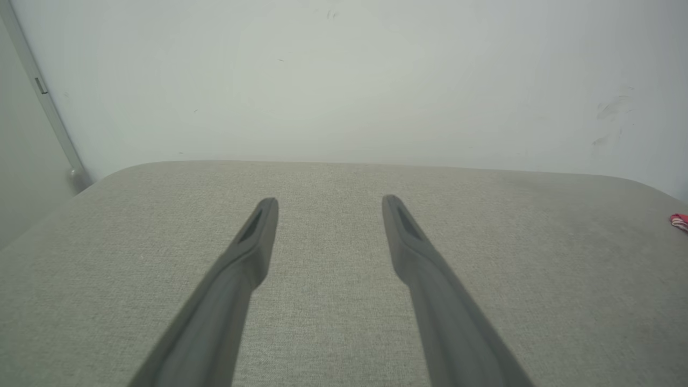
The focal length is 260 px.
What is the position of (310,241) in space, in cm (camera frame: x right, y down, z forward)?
(-3.6, 6.5, 30.4)

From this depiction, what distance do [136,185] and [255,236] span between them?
1.446ft

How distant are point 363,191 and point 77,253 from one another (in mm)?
356

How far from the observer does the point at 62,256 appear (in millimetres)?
276

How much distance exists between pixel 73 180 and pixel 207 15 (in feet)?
1.896

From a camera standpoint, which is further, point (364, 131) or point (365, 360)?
point (364, 131)

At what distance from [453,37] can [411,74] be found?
11.4cm

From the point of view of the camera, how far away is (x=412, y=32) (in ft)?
1.816

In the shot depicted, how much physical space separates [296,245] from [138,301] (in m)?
0.154

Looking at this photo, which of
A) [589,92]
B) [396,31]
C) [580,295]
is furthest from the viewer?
[589,92]

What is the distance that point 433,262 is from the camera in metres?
0.073

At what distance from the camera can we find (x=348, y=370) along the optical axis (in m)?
0.197

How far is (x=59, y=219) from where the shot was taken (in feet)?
1.097

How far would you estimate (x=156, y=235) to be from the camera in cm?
30.5

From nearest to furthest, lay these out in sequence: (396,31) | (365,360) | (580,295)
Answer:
(365,360) → (580,295) → (396,31)

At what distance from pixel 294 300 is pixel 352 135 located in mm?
489

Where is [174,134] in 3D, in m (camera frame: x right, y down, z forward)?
(-0.424, -0.130, 0.662)

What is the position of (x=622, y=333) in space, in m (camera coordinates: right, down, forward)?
(0.260, 0.138, 0.226)

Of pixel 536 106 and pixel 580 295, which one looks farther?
pixel 536 106

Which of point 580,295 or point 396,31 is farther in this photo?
point 396,31

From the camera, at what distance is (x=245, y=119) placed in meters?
0.644

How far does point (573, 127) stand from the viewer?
674 mm

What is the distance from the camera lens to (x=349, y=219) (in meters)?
0.341
